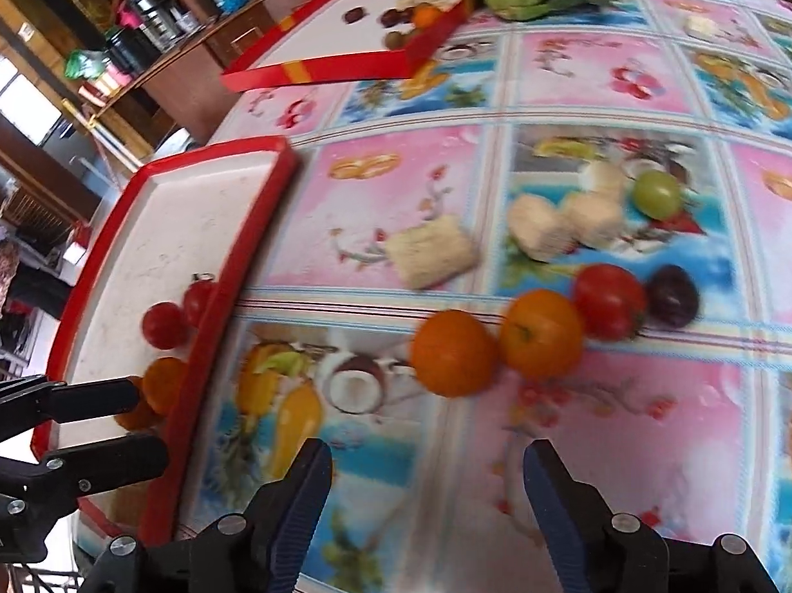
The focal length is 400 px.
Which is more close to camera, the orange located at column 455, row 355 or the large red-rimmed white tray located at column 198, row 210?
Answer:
The orange.
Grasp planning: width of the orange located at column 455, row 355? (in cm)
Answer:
Approximately 3.5cm.
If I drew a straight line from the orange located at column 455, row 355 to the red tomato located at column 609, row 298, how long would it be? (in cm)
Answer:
Approximately 6.4cm.
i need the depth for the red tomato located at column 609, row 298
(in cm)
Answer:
Approximately 14.1cm.
